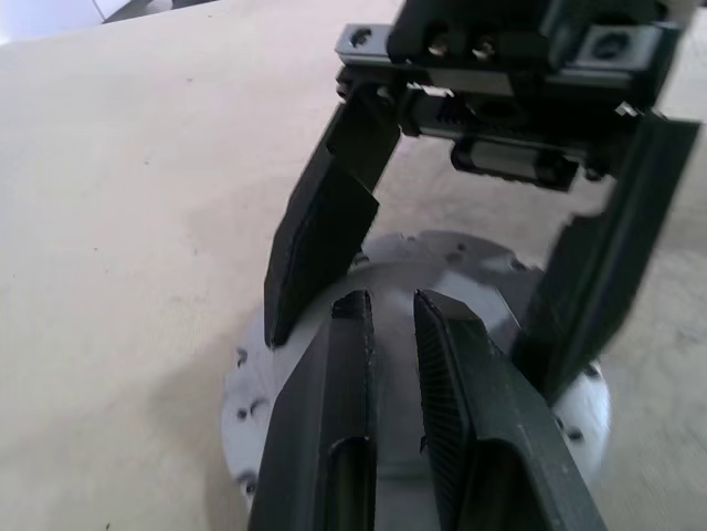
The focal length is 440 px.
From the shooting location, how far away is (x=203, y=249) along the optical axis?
0.212m

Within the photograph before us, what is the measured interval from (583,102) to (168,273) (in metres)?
0.182

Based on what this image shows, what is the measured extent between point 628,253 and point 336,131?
3.07 inches

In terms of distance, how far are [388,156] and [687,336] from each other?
0.377 ft

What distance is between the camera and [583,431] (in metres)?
0.093

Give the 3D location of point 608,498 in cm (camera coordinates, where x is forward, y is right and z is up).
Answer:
(11.4, 6.9, -6.2)

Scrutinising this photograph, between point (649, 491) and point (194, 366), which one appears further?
point (194, 366)

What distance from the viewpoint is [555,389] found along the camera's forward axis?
8.2 centimetres

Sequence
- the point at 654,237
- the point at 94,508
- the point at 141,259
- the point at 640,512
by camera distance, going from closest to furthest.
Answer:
the point at 654,237 < the point at 640,512 < the point at 94,508 < the point at 141,259

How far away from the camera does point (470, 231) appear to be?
186mm

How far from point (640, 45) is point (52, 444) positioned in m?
0.216

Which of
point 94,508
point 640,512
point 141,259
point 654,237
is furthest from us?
point 141,259

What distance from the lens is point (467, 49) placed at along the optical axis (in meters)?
0.090

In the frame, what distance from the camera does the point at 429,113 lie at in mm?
128

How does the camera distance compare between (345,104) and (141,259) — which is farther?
(141,259)

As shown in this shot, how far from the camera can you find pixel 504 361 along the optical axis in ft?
0.252

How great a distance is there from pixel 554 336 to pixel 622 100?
0.050 metres

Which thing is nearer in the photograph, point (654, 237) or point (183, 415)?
point (654, 237)

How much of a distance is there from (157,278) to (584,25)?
0.629ft

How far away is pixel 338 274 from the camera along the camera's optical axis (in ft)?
0.435

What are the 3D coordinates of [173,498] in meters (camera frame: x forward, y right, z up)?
(0.138, -0.057, -0.075)

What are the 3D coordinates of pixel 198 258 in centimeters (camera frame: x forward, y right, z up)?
(20.8, -7.4, 0.4)

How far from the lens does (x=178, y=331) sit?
0.596 ft
